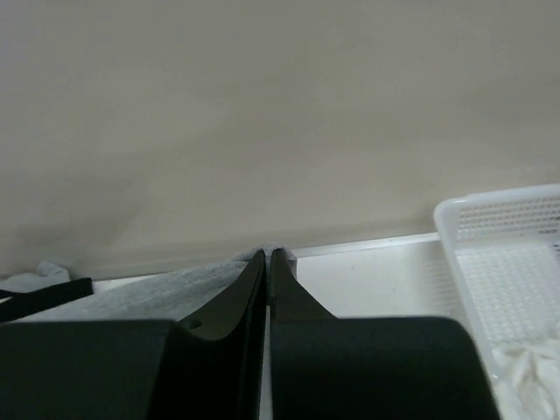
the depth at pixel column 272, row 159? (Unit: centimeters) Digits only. 51
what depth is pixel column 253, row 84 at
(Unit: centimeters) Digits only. 42
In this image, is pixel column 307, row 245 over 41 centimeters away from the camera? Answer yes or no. Yes
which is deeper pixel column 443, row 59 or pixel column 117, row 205 pixel column 117, row 205
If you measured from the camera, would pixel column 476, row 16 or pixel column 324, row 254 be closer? pixel column 476, row 16
